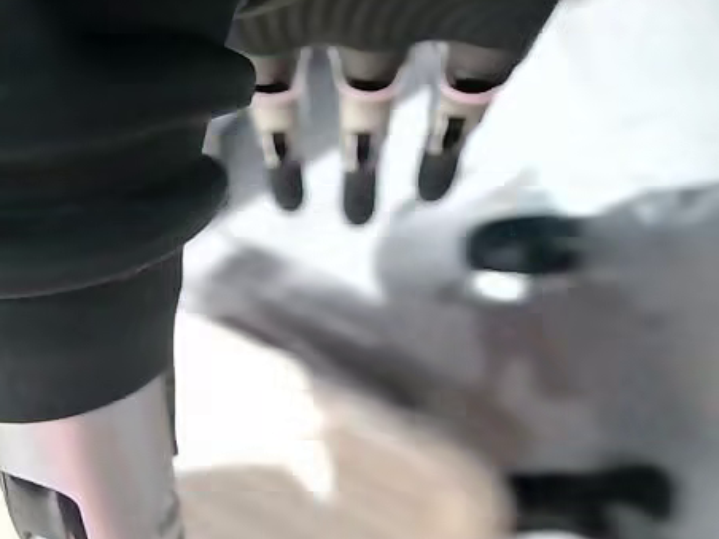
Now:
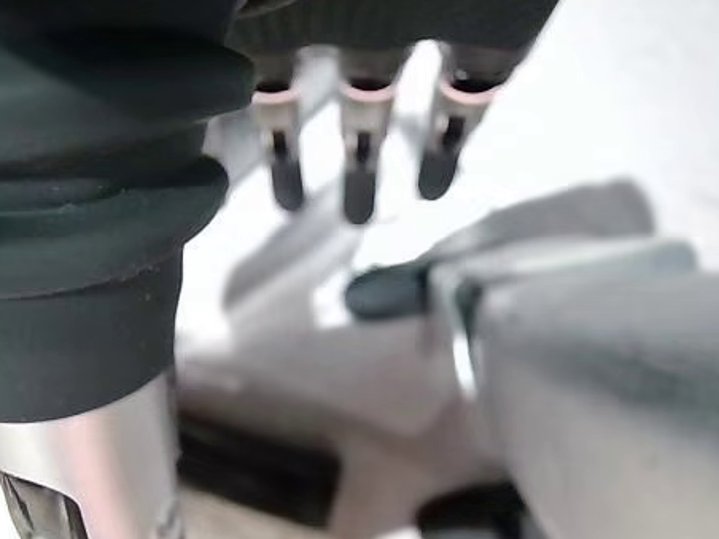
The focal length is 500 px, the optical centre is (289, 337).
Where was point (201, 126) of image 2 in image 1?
on the gripper
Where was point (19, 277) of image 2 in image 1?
on the gripper
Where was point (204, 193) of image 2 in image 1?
on the gripper
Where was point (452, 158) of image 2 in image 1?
on the gripper
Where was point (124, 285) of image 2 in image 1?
on the gripper
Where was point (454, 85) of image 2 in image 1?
on the gripper
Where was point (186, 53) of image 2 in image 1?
on the gripper
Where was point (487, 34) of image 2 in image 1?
on the gripper
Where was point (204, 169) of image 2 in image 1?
on the gripper
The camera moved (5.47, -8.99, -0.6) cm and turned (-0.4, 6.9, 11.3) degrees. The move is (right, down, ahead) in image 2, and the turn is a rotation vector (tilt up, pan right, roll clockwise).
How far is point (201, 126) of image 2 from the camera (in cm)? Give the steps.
Match in image 1: it moves with the camera, so can't triangulate
Depth ≈ 6.8 cm
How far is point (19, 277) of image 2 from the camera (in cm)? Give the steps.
Match in image 1: it moves with the camera, so can't triangulate
Depth ≈ 5.9 cm
